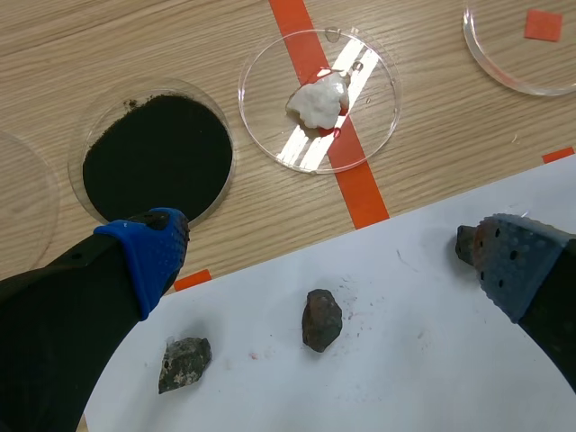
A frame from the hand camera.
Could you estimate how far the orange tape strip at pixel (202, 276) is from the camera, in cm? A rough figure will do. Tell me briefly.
Roughly 19 cm from the viewpoint.

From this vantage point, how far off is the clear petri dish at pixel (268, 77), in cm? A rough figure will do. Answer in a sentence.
That's 21 cm.

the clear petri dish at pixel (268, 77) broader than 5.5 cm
yes

